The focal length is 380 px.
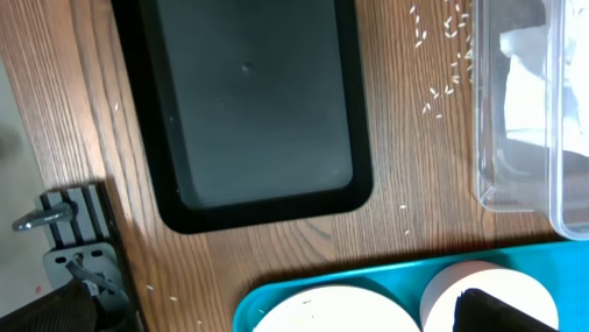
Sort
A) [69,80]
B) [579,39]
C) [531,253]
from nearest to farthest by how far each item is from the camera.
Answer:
[579,39] < [69,80] < [531,253]

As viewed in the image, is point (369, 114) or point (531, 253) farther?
point (531, 253)

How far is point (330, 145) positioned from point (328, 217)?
0.071 metres

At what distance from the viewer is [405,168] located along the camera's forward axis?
366 mm

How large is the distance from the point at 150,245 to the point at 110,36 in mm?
199

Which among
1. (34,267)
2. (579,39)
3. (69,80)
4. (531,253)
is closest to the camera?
(579,39)

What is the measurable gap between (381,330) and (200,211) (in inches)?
8.55

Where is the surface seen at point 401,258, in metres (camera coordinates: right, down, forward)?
(0.107, 0.092, 0.384)

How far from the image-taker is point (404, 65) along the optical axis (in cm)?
34.6

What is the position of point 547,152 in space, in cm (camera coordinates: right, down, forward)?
(17.9, -1.0, 27.4)

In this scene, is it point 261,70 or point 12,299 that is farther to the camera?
point 12,299

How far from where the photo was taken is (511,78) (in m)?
0.330

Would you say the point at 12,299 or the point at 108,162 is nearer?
the point at 108,162

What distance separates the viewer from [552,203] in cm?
27.2

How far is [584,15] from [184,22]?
1.051ft

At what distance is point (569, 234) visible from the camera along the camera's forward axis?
0.272m

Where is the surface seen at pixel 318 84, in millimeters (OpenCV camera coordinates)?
(21, -74, 346)

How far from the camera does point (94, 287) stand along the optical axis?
13.49 inches

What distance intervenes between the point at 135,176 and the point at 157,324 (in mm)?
160

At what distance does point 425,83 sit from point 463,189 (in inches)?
4.32

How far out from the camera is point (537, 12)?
28.6cm

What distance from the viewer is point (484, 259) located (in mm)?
384

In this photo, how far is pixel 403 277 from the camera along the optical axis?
38.4cm
